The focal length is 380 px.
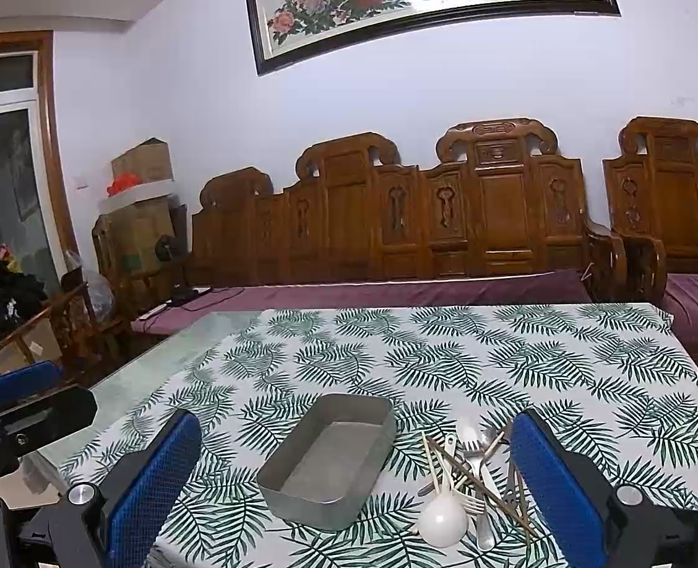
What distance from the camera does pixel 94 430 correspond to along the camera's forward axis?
63.6cm

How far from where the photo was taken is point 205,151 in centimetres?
211.9

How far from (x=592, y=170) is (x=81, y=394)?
1722 millimetres

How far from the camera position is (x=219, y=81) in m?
1.931

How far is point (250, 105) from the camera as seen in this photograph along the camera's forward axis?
6.235 feet

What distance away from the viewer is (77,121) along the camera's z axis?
75.00 inches

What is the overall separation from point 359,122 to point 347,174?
26.0cm

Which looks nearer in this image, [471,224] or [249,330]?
[249,330]

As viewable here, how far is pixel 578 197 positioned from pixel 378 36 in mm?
1142

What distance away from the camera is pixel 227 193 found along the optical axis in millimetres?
2082

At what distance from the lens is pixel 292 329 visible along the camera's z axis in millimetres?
1005

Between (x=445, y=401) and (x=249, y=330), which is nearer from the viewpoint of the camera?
(x=445, y=401)

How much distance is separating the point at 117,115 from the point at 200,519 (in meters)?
2.761

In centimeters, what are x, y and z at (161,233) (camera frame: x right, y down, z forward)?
(-113.2, -32.0, 210.4)

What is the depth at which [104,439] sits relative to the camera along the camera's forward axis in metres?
0.601

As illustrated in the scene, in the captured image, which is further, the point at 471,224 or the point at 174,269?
the point at 174,269

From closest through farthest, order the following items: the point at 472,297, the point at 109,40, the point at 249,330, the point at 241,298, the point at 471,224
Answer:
the point at 249,330
the point at 472,297
the point at 471,224
the point at 241,298
the point at 109,40

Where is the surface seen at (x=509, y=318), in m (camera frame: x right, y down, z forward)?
(0.375, 0.077, 0.834)

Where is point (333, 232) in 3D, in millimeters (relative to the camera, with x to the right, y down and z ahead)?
(-72, -245, 1807)

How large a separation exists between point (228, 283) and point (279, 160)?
74.9 centimetres

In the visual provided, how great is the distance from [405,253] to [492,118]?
2.350ft

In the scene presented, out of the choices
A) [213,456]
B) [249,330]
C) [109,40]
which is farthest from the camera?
[109,40]

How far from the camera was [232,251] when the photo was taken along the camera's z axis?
209.0 centimetres
